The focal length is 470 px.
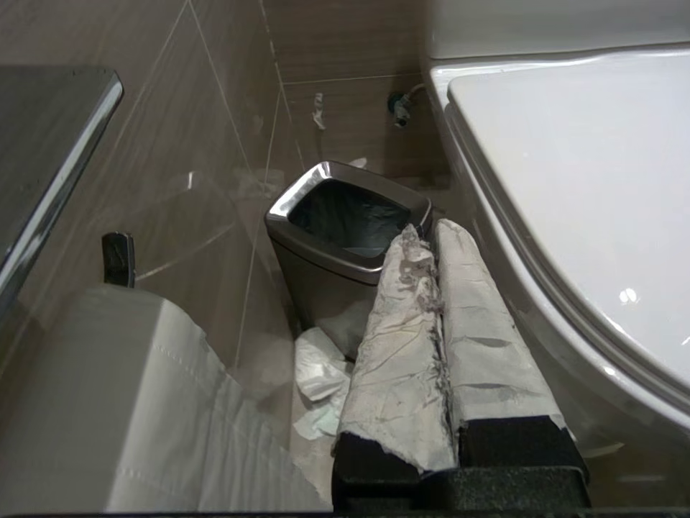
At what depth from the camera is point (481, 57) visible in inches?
25.43

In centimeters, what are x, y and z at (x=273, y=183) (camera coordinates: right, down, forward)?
(-13.4, -14.5, 91.0)

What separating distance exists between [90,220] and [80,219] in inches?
0.44

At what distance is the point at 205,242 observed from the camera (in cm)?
52.7

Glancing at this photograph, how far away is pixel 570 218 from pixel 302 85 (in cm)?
76.8

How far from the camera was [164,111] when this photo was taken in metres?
0.47

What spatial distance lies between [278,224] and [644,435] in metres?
0.53

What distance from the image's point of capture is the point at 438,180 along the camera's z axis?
3.834 feet

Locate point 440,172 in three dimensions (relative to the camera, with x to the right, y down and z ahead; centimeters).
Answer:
(24.4, -22.0, 117.2)

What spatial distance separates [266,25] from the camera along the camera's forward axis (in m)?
0.95

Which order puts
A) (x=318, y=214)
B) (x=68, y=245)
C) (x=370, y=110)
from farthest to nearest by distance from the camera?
(x=370, y=110), (x=318, y=214), (x=68, y=245)

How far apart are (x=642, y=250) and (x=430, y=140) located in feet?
2.51

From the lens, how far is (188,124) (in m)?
0.53

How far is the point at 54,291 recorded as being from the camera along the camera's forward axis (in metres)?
0.29

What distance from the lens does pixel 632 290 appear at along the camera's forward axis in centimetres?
37.5

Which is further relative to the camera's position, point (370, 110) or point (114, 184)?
point (370, 110)

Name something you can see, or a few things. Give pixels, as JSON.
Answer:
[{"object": "bin", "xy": [346, 238]}]

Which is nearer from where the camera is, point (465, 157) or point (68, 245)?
point (68, 245)
